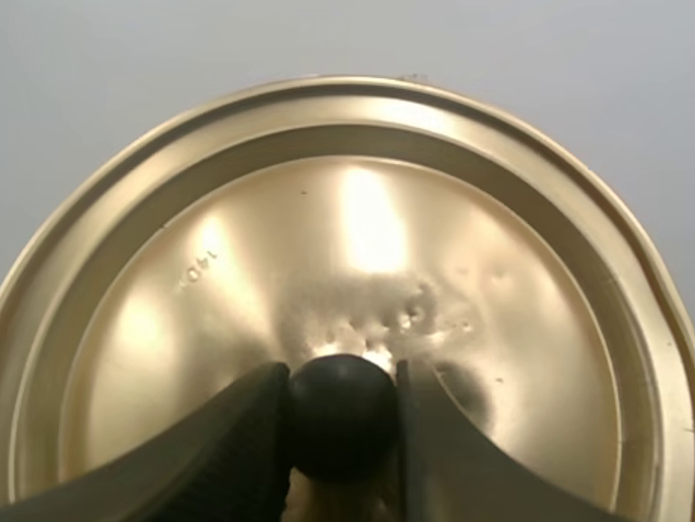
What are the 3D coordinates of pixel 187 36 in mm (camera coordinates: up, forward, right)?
(139, 367, -98)

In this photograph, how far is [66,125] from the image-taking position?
37.4 cm

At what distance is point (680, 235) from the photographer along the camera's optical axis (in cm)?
37.7

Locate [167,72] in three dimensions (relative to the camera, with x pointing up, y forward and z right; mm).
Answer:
(117, 369, -110)

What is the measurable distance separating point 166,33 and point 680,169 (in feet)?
1.132

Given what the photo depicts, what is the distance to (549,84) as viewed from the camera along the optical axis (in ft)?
1.203

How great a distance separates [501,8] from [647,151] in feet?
0.445

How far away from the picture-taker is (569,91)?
36.7 centimetres

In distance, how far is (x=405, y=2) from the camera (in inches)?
14.27

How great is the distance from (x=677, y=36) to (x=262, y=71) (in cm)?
27.3

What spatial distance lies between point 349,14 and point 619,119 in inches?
7.43

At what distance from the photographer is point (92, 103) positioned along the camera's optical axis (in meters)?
0.372

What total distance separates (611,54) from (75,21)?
1.110 feet

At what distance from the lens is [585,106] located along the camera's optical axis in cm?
36.8

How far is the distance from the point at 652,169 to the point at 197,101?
0.980 ft

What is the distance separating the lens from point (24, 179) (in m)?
0.378

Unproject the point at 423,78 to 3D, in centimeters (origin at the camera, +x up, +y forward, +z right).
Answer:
(11.5, 36.4, 4.8)

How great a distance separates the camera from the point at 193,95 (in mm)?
369
